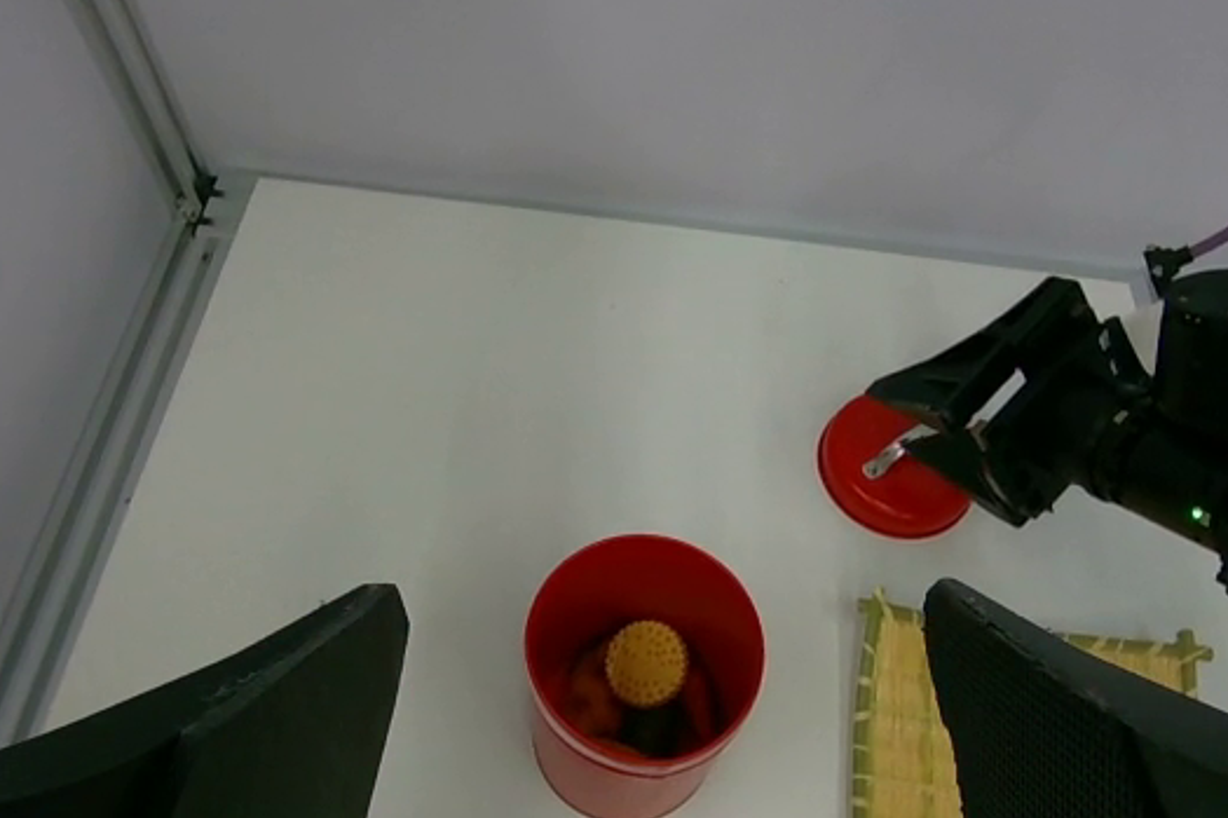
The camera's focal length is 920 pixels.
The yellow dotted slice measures 1.8 in across.
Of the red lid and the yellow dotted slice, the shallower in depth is the yellow dotted slice.
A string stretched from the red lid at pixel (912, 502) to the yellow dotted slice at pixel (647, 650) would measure 8.4 in.
